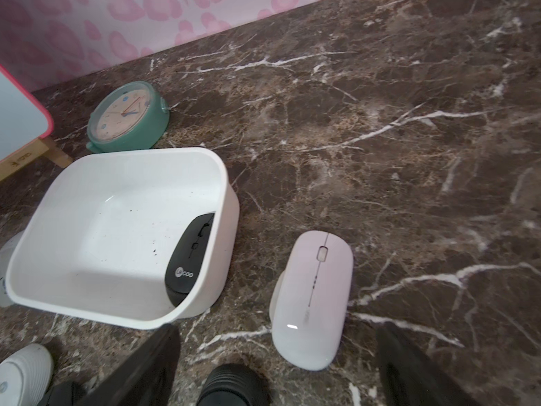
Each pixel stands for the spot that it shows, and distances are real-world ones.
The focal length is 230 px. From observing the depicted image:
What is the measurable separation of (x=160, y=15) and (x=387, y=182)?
0.545 meters

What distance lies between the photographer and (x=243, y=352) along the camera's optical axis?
0.217 metres

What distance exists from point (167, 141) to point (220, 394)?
32.5 centimetres

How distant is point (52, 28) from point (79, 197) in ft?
1.485

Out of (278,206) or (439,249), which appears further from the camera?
(278,206)

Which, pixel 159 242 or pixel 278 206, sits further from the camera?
pixel 159 242

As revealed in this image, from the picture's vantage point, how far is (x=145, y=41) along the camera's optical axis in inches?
20.67

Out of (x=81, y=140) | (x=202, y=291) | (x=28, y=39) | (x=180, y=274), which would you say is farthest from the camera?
(x=28, y=39)

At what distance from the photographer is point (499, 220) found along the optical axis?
205 millimetres

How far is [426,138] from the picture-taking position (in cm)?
25.6

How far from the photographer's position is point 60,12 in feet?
1.585

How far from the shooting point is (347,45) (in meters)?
0.351

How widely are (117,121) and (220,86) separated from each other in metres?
0.173

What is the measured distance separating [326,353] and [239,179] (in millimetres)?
202

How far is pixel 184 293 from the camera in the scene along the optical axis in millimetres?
221

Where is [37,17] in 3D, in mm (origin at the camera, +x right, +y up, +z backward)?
(-486, 362, -492)

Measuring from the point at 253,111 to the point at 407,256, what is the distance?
0.267 meters

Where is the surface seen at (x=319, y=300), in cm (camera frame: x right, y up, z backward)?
(4.1, -7.4, -18.9)

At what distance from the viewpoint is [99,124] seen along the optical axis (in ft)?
1.247

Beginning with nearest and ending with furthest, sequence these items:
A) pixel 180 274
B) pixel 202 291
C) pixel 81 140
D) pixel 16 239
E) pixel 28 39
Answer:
1. pixel 202 291
2. pixel 180 274
3. pixel 16 239
4. pixel 81 140
5. pixel 28 39

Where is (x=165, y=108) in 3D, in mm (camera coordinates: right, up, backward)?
(-171, 143, -381)

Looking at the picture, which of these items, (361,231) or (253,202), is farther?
(253,202)

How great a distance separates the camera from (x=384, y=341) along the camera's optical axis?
87 millimetres
